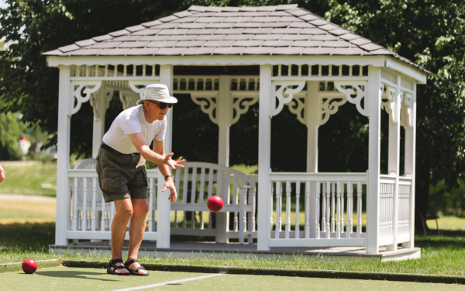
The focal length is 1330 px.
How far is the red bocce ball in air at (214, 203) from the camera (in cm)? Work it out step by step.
Edge pixels: (206, 203), (223, 203)
Physical span ≈ 19.5 cm
Span in pixels = 223 - 206 = 17 px
Distance from the camera = focal length * physical span / span in pixels = 1330 * 19.5 / 17 = 1525.6 cm
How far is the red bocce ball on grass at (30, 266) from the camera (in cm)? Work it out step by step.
Edge pixels: (21, 266), (37, 266)
Physical span ≈ 15.1 cm
Span in pixels = 37 - 21 = 16 px
Distance from the camera = focal length * physical span / span in pixels = 1330 * 15.1 / 16 = 1255.2 cm
